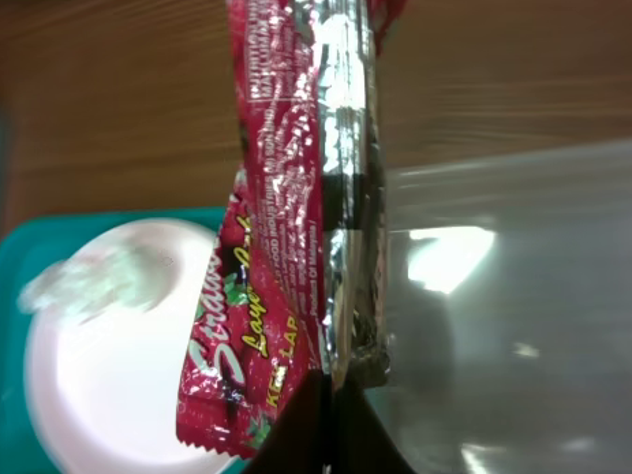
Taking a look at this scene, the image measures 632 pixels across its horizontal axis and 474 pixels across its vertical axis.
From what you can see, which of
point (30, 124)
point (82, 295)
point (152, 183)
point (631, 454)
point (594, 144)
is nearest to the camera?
point (631, 454)

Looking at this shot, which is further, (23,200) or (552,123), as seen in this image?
(23,200)

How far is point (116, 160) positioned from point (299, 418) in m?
0.345

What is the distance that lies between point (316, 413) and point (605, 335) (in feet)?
0.845

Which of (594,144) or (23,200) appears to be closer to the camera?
(594,144)

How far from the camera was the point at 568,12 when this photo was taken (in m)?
0.303

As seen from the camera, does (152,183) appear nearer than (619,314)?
No

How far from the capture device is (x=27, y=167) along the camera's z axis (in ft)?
1.252

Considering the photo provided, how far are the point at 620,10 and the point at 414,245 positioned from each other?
21.8 cm

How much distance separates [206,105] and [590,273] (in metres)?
0.299

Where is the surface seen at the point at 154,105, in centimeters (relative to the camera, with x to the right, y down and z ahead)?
(-13.2, -10.7, 36.4)

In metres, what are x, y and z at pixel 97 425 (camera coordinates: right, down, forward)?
(-0.156, 0.135, 0.320)

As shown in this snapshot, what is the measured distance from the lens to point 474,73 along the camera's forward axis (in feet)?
1.022

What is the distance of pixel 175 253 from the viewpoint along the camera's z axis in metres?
0.311

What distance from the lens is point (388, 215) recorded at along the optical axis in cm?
30.5

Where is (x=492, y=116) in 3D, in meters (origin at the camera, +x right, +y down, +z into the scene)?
(0.123, -0.084, 0.304)

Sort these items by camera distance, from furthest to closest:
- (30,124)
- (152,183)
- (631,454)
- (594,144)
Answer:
(30,124)
(152,183)
(594,144)
(631,454)

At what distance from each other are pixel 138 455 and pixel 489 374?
0.790 ft

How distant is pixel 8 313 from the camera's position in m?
0.353

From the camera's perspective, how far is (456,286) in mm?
283

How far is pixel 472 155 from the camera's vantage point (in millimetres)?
302

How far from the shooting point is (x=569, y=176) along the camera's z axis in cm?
28.6

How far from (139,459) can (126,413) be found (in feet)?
0.107
